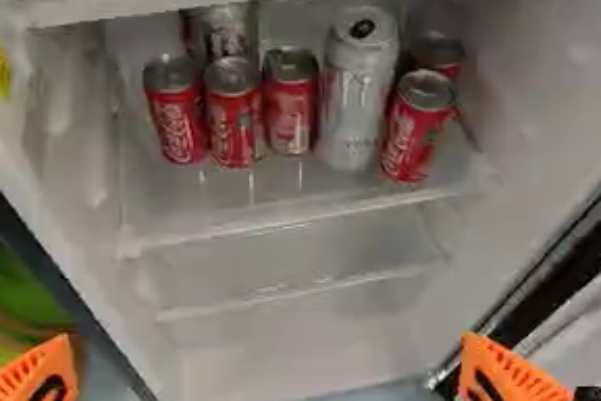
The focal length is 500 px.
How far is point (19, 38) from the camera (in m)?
0.289
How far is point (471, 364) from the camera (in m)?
0.170
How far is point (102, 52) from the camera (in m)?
0.519
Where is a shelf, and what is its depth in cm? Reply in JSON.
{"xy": [275, 202], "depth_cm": 49.2}
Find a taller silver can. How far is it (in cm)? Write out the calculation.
Position in the image: (362, 90)
Edges: (342, 171), (368, 7)
Apparent size = √((368 − 342)² + (171 − 7)²) = 166 px
Actual size ≈ 15.8 cm
Depth = focal length × actual size ÷ apparent size = 500 × 15.8 ÷ 166 = 47.6 cm
